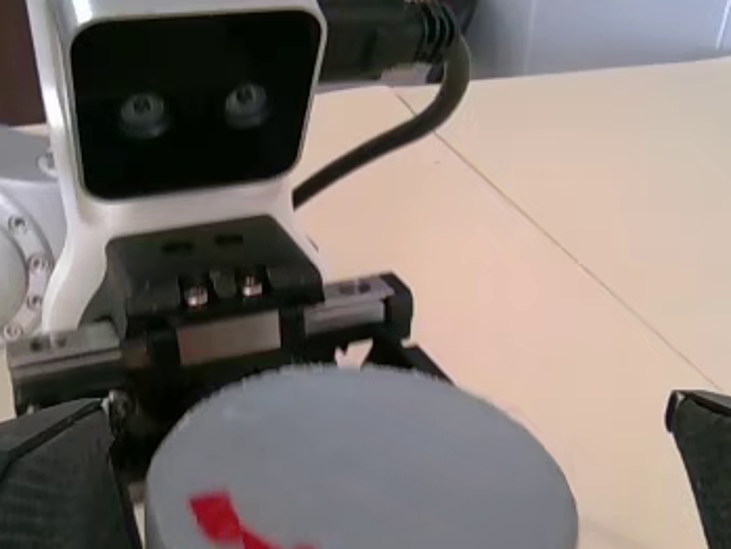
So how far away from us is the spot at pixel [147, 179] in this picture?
14.6 centimetres.
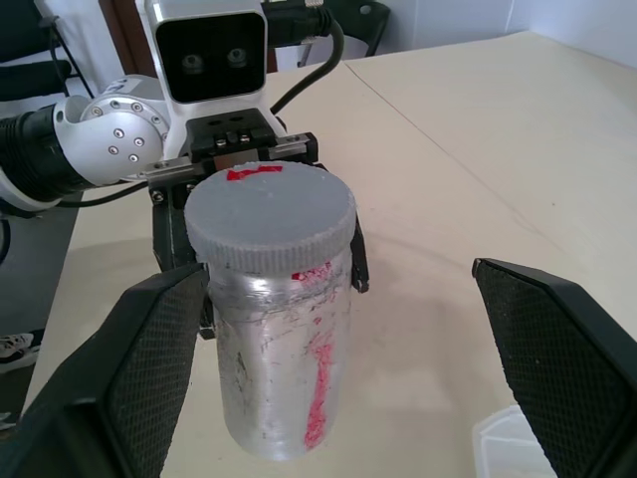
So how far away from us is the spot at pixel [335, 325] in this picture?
11.1 centimetres.
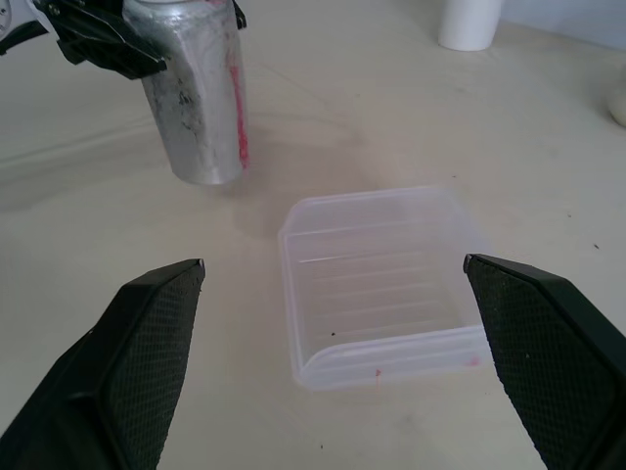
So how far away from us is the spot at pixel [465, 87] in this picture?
42.7 centimetres.
